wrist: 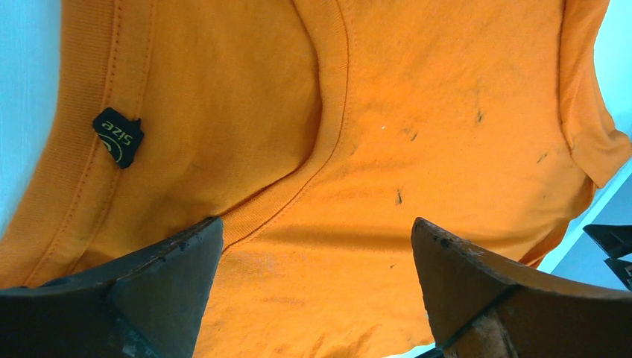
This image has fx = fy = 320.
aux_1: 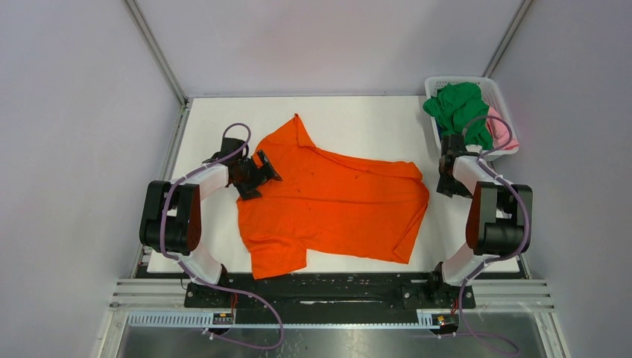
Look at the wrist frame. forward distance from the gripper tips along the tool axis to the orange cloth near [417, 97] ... 7.0 centimeters.
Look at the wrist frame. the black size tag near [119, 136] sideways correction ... Left by 6.6 centimeters.
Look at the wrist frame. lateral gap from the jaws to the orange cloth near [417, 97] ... Right by 5.8 centimeters.
